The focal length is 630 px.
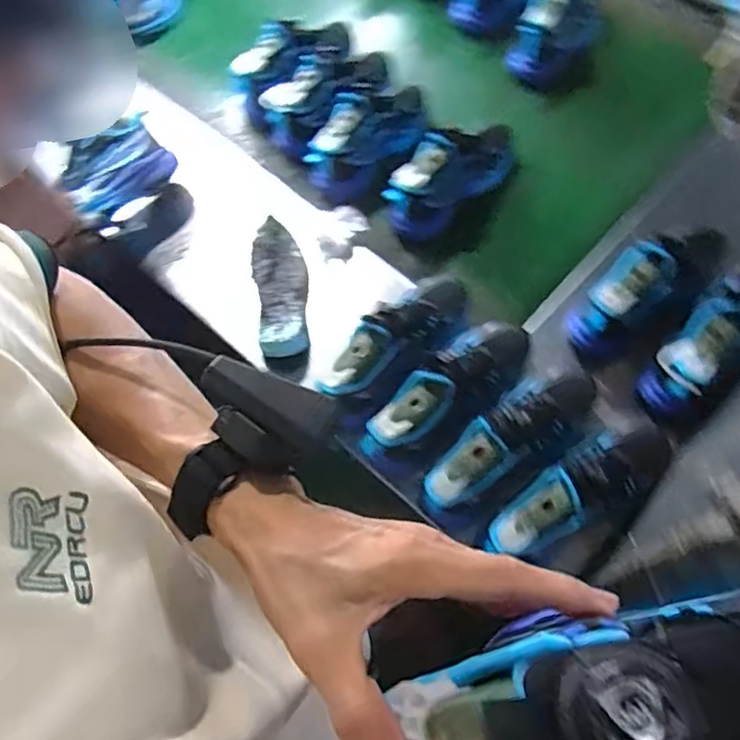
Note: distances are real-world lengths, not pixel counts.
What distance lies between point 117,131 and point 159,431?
2.432ft

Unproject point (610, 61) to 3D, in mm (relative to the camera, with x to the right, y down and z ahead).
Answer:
(422, -542, 1111)

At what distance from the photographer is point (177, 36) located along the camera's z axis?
4.006 ft

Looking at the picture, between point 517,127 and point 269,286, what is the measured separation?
529 mm

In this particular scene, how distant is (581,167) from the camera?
102.7cm

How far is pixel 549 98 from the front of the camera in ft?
3.692

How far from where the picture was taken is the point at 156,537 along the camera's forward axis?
294 millimetres

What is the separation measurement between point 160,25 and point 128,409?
1.148m

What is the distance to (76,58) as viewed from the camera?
112.4 cm

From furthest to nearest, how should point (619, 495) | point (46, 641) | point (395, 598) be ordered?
point (619, 495) → point (395, 598) → point (46, 641)

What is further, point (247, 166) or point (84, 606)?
point (247, 166)

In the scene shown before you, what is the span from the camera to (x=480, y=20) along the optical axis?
1144 mm

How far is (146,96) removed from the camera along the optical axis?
3.302 ft

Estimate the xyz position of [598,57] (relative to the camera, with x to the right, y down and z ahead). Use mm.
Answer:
(406, -556, 1128)

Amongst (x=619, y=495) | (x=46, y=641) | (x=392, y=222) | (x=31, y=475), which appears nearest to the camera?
(x=46, y=641)

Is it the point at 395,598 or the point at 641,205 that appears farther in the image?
the point at 641,205

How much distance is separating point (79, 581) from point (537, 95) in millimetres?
1165

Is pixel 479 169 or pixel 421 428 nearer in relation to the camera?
pixel 421 428

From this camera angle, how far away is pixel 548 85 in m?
1.146

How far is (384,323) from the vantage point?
733mm

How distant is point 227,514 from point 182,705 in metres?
0.083

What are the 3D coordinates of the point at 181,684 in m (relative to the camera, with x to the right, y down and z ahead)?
(-0.082, 0.137, 0.276)

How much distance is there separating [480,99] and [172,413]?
1059 millimetres
